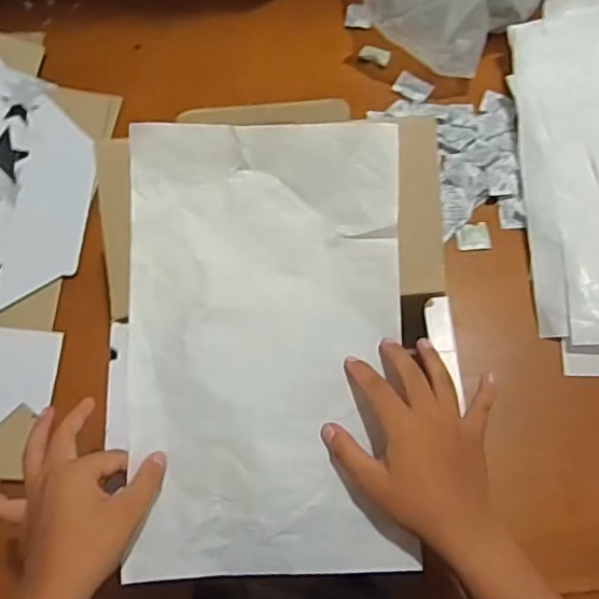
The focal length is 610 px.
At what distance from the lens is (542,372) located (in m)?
0.579

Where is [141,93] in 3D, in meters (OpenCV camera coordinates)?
(-0.182, -0.238, 0.705)

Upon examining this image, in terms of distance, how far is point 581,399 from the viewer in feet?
1.860

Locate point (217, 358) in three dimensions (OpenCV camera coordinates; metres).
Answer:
(-0.064, 0.045, 0.472)

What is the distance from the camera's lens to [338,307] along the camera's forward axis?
491 millimetres

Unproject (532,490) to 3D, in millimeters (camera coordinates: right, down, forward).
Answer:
(209, 171, 546)

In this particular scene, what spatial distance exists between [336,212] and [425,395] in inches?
6.38

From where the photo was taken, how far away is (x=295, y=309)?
0.489 m

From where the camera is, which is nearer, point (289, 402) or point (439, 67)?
point (289, 402)

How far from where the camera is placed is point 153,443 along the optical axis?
452 millimetres

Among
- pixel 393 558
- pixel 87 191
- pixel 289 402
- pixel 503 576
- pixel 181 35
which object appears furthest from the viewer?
pixel 181 35

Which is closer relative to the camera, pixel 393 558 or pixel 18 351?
pixel 393 558

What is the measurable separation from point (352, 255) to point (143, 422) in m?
0.208

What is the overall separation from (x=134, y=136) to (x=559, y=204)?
41.2 centimetres

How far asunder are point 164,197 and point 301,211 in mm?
110

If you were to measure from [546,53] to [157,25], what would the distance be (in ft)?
1.486

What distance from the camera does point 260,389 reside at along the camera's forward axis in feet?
1.543

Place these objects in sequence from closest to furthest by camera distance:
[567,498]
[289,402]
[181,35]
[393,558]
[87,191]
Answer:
[393,558] < [289,402] < [567,498] < [87,191] < [181,35]

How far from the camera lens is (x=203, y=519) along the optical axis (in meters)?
0.440

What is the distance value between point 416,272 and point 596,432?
233 mm

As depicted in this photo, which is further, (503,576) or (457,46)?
(457,46)

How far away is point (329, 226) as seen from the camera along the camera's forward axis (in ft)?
1.630

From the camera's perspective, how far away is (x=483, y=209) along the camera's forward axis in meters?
0.632
